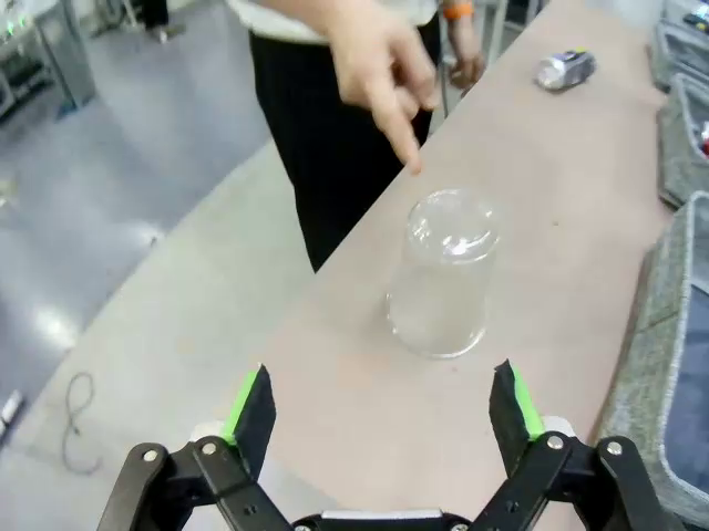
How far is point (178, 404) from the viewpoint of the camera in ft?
3.913

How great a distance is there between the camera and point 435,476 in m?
0.259

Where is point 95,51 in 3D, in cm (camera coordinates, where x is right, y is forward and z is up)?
(-286.0, 319.2, 239.3)

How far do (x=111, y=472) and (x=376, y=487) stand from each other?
4.206 feet

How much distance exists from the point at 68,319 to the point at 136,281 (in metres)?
0.381

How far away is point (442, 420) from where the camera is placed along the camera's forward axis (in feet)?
0.923

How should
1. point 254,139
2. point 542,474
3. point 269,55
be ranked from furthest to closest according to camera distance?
point 254,139 > point 269,55 > point 542,474

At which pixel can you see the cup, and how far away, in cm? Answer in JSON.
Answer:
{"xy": [442, 276], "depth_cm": 24.7}

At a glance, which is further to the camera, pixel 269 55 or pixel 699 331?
pixel 269 55

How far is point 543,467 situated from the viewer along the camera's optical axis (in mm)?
80

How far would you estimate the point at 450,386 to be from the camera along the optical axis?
0.296 m

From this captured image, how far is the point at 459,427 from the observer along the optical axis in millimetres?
278

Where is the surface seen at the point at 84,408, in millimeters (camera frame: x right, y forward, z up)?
(-1023, 1183, -511)

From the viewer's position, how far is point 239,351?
1.297 m

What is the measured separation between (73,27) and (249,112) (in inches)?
78.98

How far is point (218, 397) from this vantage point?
1.204m

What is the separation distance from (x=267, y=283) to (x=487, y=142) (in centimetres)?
113.0

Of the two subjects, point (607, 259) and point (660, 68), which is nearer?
point (607, 259)
